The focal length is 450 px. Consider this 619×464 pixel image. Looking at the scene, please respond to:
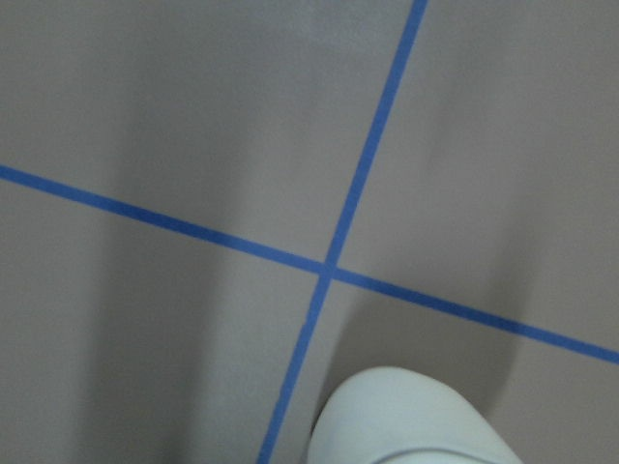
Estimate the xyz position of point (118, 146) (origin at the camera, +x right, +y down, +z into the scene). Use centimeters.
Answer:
(-14.1, -6.2, 32.9)

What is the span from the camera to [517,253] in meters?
0.351

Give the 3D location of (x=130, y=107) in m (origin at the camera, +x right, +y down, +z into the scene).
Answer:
(-0.131, -0.089, 0.326)

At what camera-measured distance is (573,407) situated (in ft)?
1.214

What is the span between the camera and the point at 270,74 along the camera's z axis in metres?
0.326

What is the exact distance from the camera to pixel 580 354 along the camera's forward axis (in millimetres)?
365

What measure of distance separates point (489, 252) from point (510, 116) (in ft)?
0.344

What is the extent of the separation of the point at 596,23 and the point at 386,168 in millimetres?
189

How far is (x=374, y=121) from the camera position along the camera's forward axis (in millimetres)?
334

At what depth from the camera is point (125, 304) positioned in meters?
0.344

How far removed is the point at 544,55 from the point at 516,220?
12.5 cm

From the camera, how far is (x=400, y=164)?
0.339 m

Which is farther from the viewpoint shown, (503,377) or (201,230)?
(503,377)

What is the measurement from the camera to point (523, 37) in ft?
1.083

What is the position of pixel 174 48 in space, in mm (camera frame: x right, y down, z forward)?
(-98, -131, 322)

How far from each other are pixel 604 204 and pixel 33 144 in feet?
1.427

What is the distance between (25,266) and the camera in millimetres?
337

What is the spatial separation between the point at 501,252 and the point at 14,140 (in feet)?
1.232

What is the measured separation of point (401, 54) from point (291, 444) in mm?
316

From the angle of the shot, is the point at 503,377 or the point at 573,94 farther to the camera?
the point at 503,377
